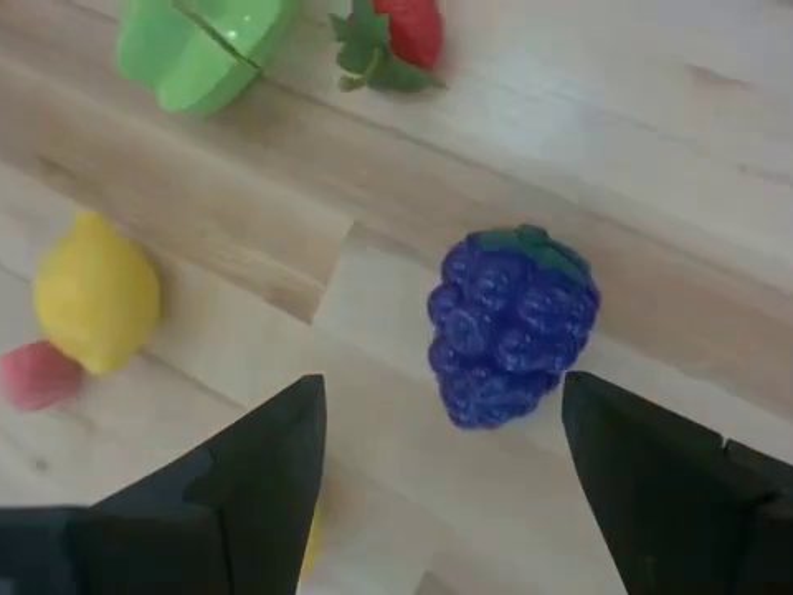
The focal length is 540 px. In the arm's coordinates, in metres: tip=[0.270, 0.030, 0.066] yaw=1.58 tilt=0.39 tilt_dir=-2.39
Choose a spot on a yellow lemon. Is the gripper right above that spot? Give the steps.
Yellow lemon: pixel (96, 296)
Going straight down, the gripper lands at: (473, 357)
Error right in the picture: about -0.136 m
Error up in the picture: about 0.013 m
Picture right, in the arm's axes = (cos(yaw), sin(yaw)) = (cos(1.58), sin(1.58)) = (-0.009, 1.000)
Picture up, in the arm's axes = (-sin(yaw), cos(yaw)) = (-1.000, -0.009)
Move = error right * picture right + error up * picture up = -0.136 * (-0.009, 1.000) + 0.013 * (-1.000, -0.009) = (-0.012, -0.136) m
Target = tip + move = (0.270, 0.030) + (-0.012, -0.136) = (0.258, -0.106) m
Distance to move = sqrt((-0.012)^2 + (-0.136)^2) = 0.137 m
Lined up (within 0.02 m)? 0.137 >= 0.02, so no
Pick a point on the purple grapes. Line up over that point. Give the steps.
Purple grapes: pixel (514, 324)
Going straight down, the gripper lands at: (473, 357)
Error right in the picture: about 0.011 m
Error up in the picture: about 0.009 m
Picture right, in the arm's axes = (cos(yaw), sin(yaw)) = (cos(1.58), sin(1.58)) = (-0.009, 1.000)
Picture up, in the arm's axes = (-sin(yaw), cos(yaw)) = (-1.000, -0.009)
Move = error right * picture right + error up * picture up = 0.011 * (-0.009, 1.000) + 0.009 * (-1.000, -0.009) = (-0.009, 0.011) m
Target = tip + move = (0.270, 0.030) + (-0.009, 0.011) = (0.261, 0.041) m
Distance to move = sqrt((-0.009)^2 + 0.011^2) = 0.014 m
Already lined up (within 0.02 m)? 0.014 < 0.02, so yes
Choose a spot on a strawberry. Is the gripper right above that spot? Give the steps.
Strawberry: pixel (397, 33)
Going straight down, the gripper lands at: (473, 357)
Error right in the picture: about -0.026 m
Error up in the picture: about 0.094 m
Picture right, in the arm's axes = (cos(yaw), sin(yaw)) = (cos(1.58), sin(1.58)) = (-0.009, 1.000)
Picture up, in the arm's axes = (-sin(yaw), cos(yaw)) = (-1.000, -0.009)
Move = error right * picture right + error up * picture up = -0.026 * (-0.009, 1.000) + 0.094 * (-1.000, -0.009) = (-0.094, -0.027) m
Target = tip + move = (0.270, 0.030) + (-0.094, -0.027) = (0.176, 0.003) m
Distance to move = sqrt((-0.094)^2 + (-0.027)^2) = 0.098 m
Lined up (within 0.02 m)? 0.098 >= 0.02, so no
